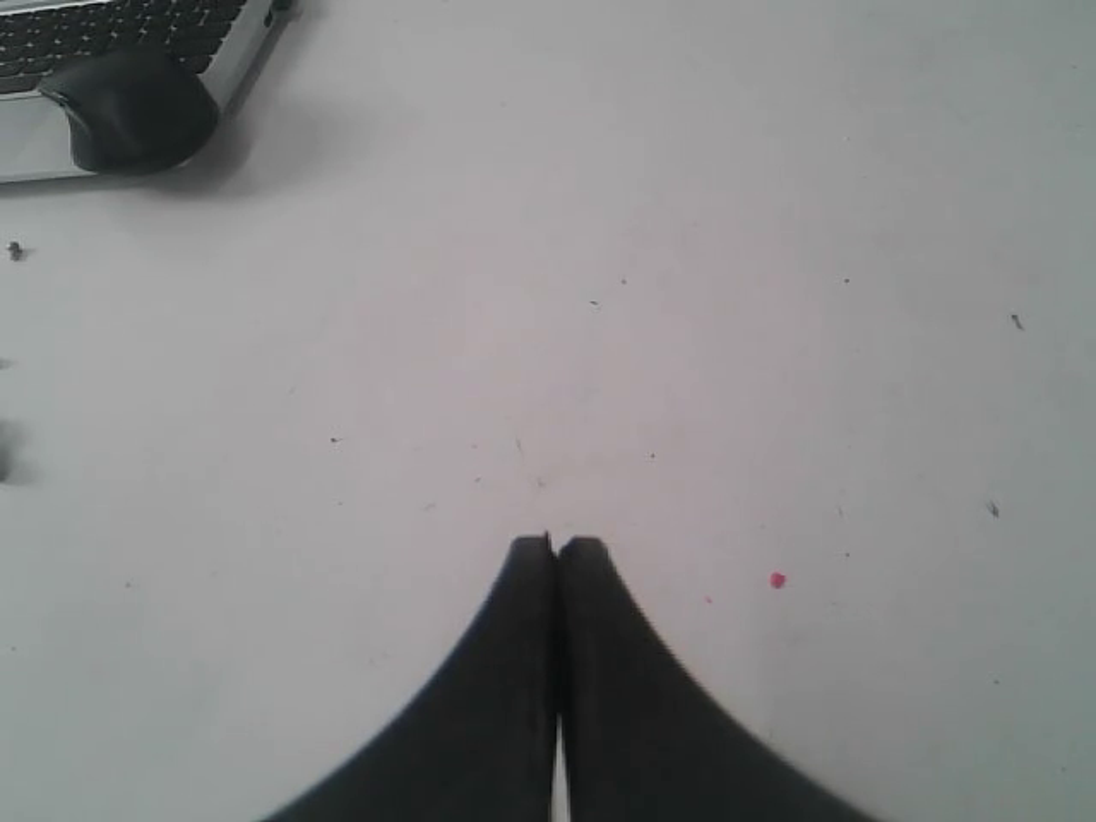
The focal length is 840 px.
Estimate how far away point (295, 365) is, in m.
0.31
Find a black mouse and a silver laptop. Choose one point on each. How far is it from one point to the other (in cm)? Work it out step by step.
Black mouse: pixel (142, 115), depth ~ 38.1 cm
Silver laptop: pixel (214, 35), depth ~ 47.5 cm
Difference across the image ~ 7.4 cm
Depth difference = 47.5 - 38.1 = 9.4 cm
Distance = sqrt(difference across the image**2 + depth difference**2) = sqrt(7.4**2 + 9.4**2) = 12.0 cm
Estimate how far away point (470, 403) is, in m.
0.29
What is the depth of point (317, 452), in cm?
28.4
